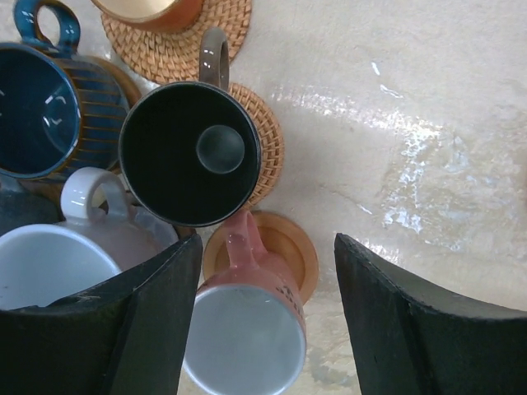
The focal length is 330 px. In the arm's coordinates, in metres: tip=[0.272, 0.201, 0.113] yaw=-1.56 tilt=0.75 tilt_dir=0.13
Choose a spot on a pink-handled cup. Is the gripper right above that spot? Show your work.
Pink-handled cup: at (245, 343)
Where the gripper would land: (282, 209)
Gap right in the image: about -0.013 m
Gap up in the image: about -0.057 m
Image right, in the arm's axes = (cos(yaw), sin(yaw)) = (cos(-1.56), sin(-1.56)) = (0.011, -1.000)
Image up, in the arm's axes = (-sin(yaw), cos(yaw)) = (1.000, 0.011)
Move = gap right * image right + gap up * image up = -0.013 * (0.011, -1.000) + (-0.057) * (1.000, 0.011) = (-0.057, 0.012) m
Target = tip + move = (0.272, 0.201) + (-0.057, 0.012) = (0.215, 0.213) m
Length of the move = sqrt((-0.057)^2 + 0.012^2) = 0.058 m
Lined up (within 0.02 m)? 0.058 >= 0.02, so no
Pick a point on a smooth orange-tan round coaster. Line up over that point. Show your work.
Smooth orange-tan round coaster: at (284, 238)
Where the gripper would land: (282, 209)
Gap right in the image: about 0.002 m
Gap up in the image: about -0.021 m
Image right, in the arm's axes = (cos(yaw), sin(yaw)) = (cos(-1.56), sin(-1.56)) = (0.011, -1.000)
Image up, in the arm's axes = (-sin(yaw), cos(yaw)) = (1.000, 0.011)
Move = gap right * image right + gap up * image up = 0.002 * (0.011, -1.000) + (-0.021) * (1.000, 0.011) = (-0.021, -0.002) m
Target = tip + move = (0.272, 0.201) + (-0.021, -0.002) = (0.251, 0.199) m
Length of the move = sqrt((-0.021)^2 + (-0.002)^2) = 0.021 m
Already lined up (within 0.02 m)? 0.021 >= 0.02, so no
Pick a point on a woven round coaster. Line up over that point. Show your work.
Woven round coaster: at (163, 58)
Where the gripper would land: (282, 209)
Gap right in the image: about -0.083 m
Gap up in the image: about 0.109 m
Image right, in the arm's axes = (cos(yaw), sin(yaw)) = (cos(-1.56), sin(-1.56)) = (0.011, -1.000)
Image up, in the arm's axes = (-sin(yaw), cos(yaw)) = (1.000, 0.011)
Move = gap right * image right + gap up * image up = -0.083 * (0.011, -1.000) + 0.109 * (1.000, 0.011) = (0.108, 0.084) m
Target = tip + move = (0.272, 0.201) + (0.108, 0.084) = (0.380, 0.285) m
Length of the move = sqrt(0.108^2 + 0.084^2) = 0.137 m
Already lined up (within 0.02 m)? 0.137 >= 0.02, so no
